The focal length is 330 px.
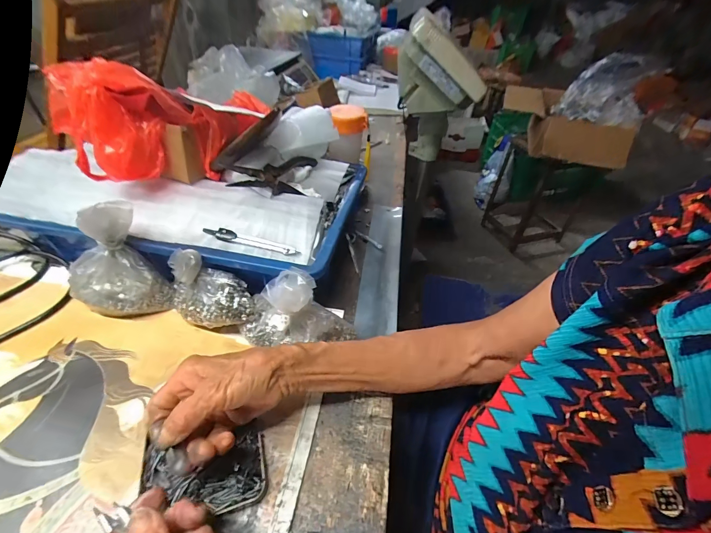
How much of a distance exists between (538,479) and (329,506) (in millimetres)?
161

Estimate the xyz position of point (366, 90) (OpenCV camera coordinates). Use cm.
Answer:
(4.0, -67.9, 125.6)

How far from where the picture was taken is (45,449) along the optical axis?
11.38 inches

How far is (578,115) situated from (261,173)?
1.328m

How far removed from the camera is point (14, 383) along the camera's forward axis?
1.084ft

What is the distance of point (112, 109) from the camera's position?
36.5 centimetres

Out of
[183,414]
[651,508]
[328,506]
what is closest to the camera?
[651,508]

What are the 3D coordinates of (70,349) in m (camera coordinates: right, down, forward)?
(-0.314, 0.091, 0.359)

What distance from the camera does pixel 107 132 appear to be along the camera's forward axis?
367mm

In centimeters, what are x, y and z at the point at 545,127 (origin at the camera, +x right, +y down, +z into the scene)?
(69.5, -51.0, 119.3)

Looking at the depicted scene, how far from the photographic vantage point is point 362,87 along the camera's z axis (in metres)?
1.276

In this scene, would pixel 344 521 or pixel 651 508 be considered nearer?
pixel 651 508

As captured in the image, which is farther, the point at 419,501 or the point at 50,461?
the point at 419,501

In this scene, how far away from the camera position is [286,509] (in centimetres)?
26.0

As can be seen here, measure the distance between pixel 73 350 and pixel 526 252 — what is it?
169.3cm

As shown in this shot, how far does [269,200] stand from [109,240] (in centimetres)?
18.1

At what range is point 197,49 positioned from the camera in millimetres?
1716

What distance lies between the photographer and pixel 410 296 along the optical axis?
127.0cm

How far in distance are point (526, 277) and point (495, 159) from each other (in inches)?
29.45

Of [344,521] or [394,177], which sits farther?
[394,177]

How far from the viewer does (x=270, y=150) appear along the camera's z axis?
1.477 ft

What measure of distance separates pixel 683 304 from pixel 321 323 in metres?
0.277

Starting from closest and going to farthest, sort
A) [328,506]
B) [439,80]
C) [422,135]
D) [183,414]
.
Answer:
[183,414] → [328,506] → [439,80] → [422,135]
